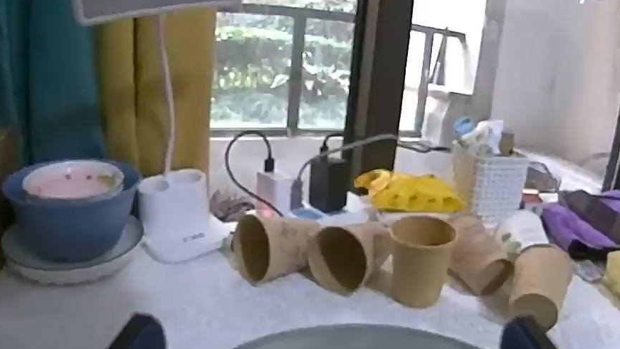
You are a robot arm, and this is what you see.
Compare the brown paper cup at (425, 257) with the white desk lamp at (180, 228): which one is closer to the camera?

brown paper cup

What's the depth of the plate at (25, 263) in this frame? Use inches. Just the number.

14.7

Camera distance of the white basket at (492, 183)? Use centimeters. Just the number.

61.4

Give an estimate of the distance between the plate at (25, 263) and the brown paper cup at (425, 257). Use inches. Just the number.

16.3

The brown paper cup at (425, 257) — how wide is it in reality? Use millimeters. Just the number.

57

